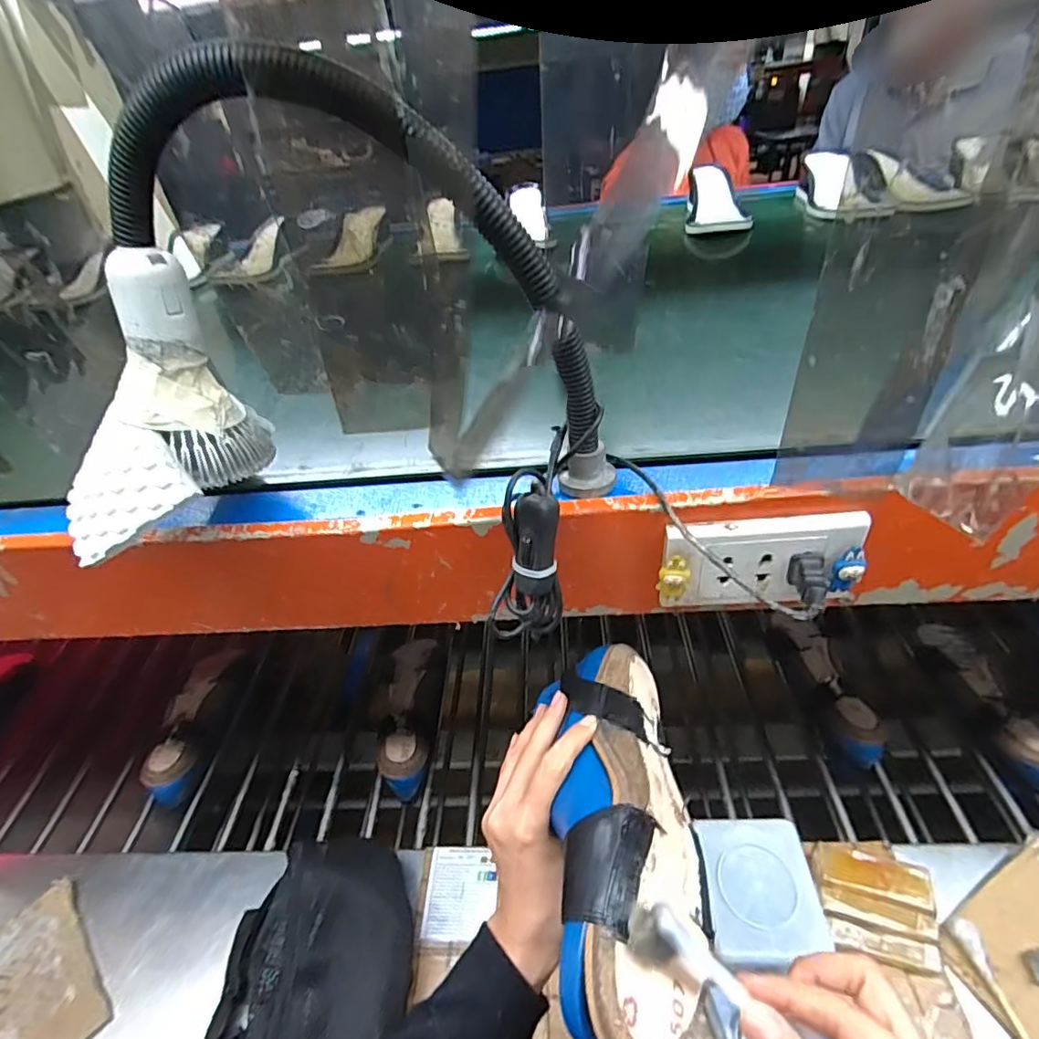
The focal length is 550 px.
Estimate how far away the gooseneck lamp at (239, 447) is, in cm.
28.4
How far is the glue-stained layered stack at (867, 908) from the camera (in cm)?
52.1
